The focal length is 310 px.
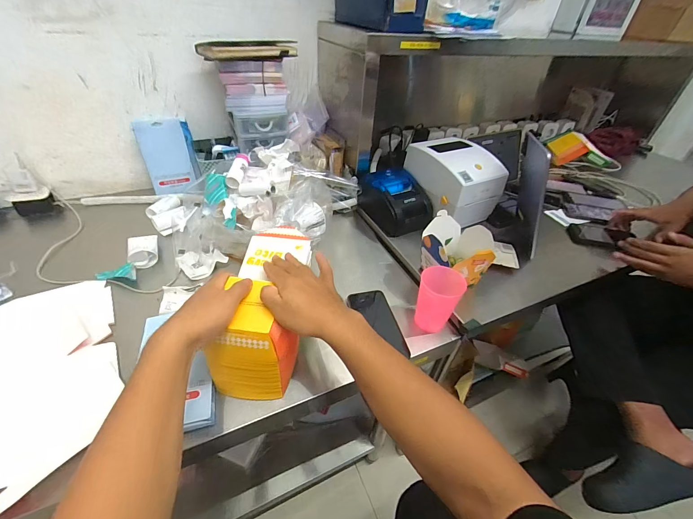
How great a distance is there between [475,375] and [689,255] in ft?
2.455

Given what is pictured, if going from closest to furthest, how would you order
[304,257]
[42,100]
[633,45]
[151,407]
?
[151,407], [304,257], [42,100], [633,45]

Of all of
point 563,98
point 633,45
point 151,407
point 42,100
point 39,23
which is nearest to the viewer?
point 151,407

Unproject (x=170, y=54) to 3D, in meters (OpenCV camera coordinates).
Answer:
(-0.446, -0.519, 0.786)

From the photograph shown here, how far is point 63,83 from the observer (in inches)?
29.38

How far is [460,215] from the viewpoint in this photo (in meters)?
0.776

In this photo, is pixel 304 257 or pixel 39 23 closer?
pixel 304 257

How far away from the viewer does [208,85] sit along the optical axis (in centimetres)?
85.9

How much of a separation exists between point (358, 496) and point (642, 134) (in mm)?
1701

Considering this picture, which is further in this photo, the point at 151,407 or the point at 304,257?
the point at 304,257

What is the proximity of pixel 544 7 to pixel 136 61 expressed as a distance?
134.8cm

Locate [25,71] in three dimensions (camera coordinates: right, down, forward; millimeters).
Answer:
(-735, -432, 713)

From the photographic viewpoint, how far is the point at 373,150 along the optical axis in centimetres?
112.3

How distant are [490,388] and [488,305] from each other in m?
0.609

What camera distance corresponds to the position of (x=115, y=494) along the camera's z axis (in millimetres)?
245

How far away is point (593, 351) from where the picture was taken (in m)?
0.832

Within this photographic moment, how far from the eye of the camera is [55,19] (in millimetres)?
683

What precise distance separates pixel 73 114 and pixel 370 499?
1431 mm

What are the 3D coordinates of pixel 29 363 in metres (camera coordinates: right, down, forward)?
(-0.523, 0.172, 0.514)

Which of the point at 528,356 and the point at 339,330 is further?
the point at 528,356

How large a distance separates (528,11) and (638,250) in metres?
0.996

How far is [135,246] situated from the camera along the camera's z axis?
69.1 cm

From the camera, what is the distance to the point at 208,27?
78.3cm
